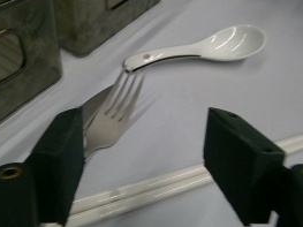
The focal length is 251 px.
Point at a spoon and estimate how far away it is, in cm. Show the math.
Position in the image: (201, 48)
Opposite edges: (123, 65), (265, 37)
Span in the image = sqrt((265 - 123)^2 + (65 - 37)^2) = 145 px
Actual span ≈ 13.6 cm
Distance = focal length * actual span / span in the image = 251 * 13.6 / 145 = 23.5 cm
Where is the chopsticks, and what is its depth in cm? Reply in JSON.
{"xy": [155, 189], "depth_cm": 15.7}
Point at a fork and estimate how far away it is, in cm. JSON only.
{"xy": [112, 120], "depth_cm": 18.7}
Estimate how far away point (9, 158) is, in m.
0.162
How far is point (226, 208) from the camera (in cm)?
15.3
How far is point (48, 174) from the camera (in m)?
0.071
